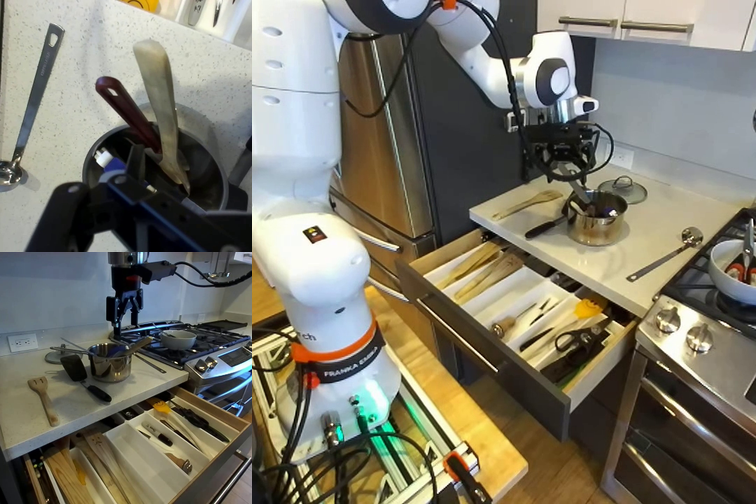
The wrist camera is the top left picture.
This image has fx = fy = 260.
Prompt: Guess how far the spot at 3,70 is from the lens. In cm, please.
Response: Estimated at 42.1 cm.

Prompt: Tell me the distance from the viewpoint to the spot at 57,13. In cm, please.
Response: I'd say 36.0 cm.

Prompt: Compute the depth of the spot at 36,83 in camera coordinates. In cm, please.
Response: Around 41.4 cm.

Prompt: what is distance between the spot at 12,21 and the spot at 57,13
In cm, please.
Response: roughly 6.9 cm

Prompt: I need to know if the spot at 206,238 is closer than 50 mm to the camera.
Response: no

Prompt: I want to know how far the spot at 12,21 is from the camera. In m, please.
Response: I'd estimate 0.383 m.

